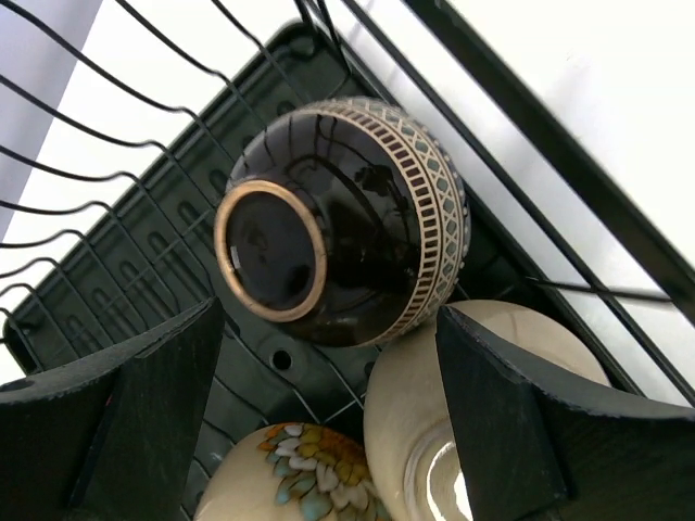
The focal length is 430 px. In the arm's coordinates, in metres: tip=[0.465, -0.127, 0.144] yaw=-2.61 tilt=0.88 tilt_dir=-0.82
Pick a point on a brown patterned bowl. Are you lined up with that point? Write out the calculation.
Brown patterned bowl: at (343, 221)
Going straight down, the gripper lands at: (332, 312)
Error right in the image ≈ 0.006 m
Error up in the image ≈ 0.031 m
Image right, in the arm's axes = (cos(yaw), sin(yaw)) = (cos(-2.61), sin(-2.61)) = (-0.862, -0.507)
Image up, in the arm's axes = (-sin(yaw), cos(yaw)) = (0.507, -0.862)
Move = error right * image right + error up * image up = 0.006 * (-0.862, -0.507) + 0.031 * (0.507, -0.862) = (0.011, -0.030) m
Target = tip + move = (0.465, -0.127) + (0.011, -0.030) = (0.476, -0.157) m
Distance to move = sqrt(0.011^2 + (-0.030)^2) = 0.032 m
Lined up (within 0.02 m)? 0.032 >= 0.02, so no
